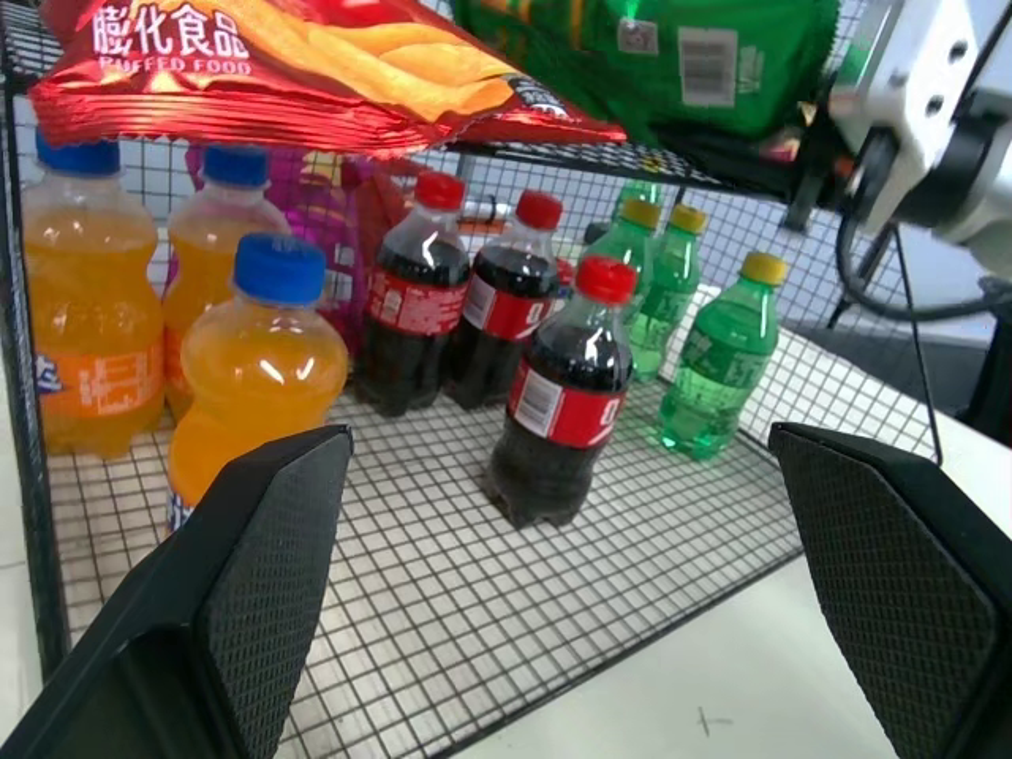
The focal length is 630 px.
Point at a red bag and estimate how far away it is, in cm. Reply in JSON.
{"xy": [299, 73], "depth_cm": 13.8}
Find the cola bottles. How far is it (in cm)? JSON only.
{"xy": [552, 394], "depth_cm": 31.3}
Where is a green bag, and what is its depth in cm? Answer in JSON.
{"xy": [682, 56], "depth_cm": 25.1}
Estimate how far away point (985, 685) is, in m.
0.061
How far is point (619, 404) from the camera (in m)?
0.325
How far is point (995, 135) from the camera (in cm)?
23.7
